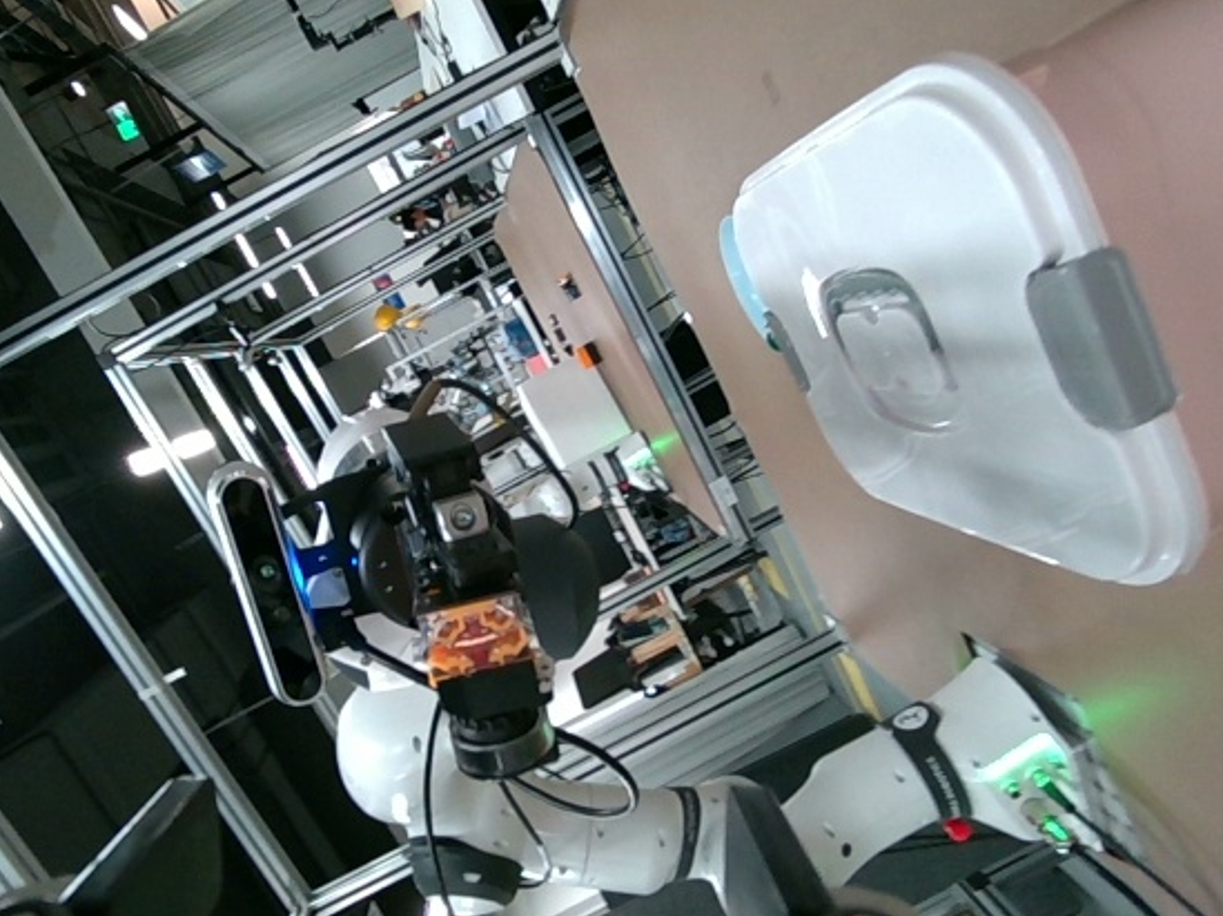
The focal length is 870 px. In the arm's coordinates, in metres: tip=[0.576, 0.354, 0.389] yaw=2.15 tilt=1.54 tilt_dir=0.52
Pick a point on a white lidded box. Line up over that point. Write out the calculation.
White lidded box: at (974, 328)
Going straight down, the gripper lands: right of the picture
Error right in the picture ≈ -0.006 m
Error up in the picture ≈ -0.218 m
Picture right, in the arm's axes = (cos(yaw), sin(yaw)) = (cos(2.15), sin(2.15)) = (-0.547, 0.837)
Picture up, in the arm's axes = (-sin(yaw), cos(yaw)) = (-0.837, -0.547)
Move = error right × picture right + error up × picture up = -0.006 × (-0.547, 0.837) + (-0.218) × (-0.837, -0.547) = (0.186, 0.114) m
Goal = tip + move = (0.576, 0.354) + (0.186, 0.114) = (0.762, 0.468) m
Length of the move = √(0.186² + 0.114²) = 0.218 m
Lined up before moving (within 0.02 m)? 0.218 ≥ 0.02, so no
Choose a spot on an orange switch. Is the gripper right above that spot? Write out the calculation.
Orange switch: at (480, 636)
Going straight down, the gripper lands: right of the picture
Error right in the picture ≈ -0.004 m
Error up in the picture ≈ -0.152 m
Picture right, in the arm's axes = (cos(yaw), sin(yaw)) = (cos(2.15), sin(2.15)) = (-0.547, 0.837)
Picture up, in the arm's axes = (-sin(yaw), cos(yaw)) = (-0.837, -0.547)
Move = error right × picture right + error up × picture up = -0.004 × (-0.547, 0.837) + (-0.152) × (-0.837, -0.547) = (0.129, 0.080) m
Goal = tip + move = (0.576, 0.354) + (0.129, 0.080) = (0.705, 0.434) m
Length of the move = √(0.129² + 0.080²) = 0.152 m
Lined up (within 0.02 m)? 0.152 ≥ 0.02, so no
